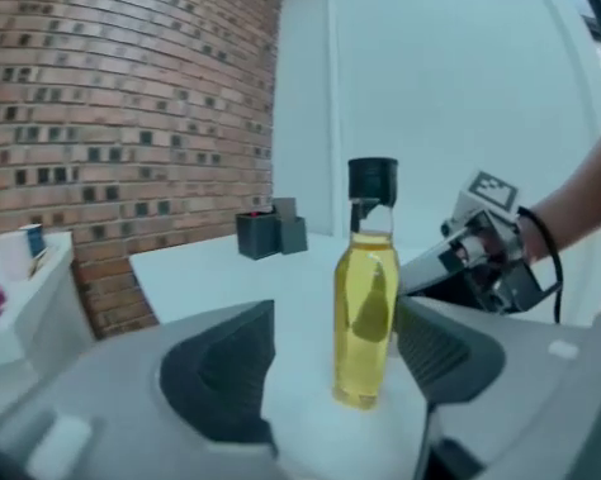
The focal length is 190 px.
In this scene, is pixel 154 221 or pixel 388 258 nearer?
pixel 388 258

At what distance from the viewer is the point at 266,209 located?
95.6 centimetres

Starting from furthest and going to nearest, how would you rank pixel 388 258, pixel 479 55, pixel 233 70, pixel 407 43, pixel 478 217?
pixel 233 70 > pixel 407 43 > pixel 479 55 > pixel 478 217 > pixel 388 258

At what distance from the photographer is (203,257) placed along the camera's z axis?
0.521 m

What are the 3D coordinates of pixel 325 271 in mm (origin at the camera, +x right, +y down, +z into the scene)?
(55, 73, 436)

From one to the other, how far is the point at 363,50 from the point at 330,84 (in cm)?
19.7

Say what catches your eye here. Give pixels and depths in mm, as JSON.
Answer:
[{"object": "bottle", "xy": [364, 303], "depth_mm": 111}]

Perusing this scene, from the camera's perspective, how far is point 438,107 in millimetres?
407

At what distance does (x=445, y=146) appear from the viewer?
1.409 feet

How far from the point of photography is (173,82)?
49.8 centimetres

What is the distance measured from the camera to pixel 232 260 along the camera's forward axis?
0.510 metres

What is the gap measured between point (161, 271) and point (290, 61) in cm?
103.7

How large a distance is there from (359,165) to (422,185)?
0.550 metres

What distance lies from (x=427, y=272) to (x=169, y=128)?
821 millimetres

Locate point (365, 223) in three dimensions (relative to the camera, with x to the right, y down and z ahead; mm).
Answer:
(38, -9, 108)

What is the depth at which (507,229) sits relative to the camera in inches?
4.57

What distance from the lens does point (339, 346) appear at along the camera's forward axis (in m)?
0.132

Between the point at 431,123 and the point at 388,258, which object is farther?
the point at 431,123
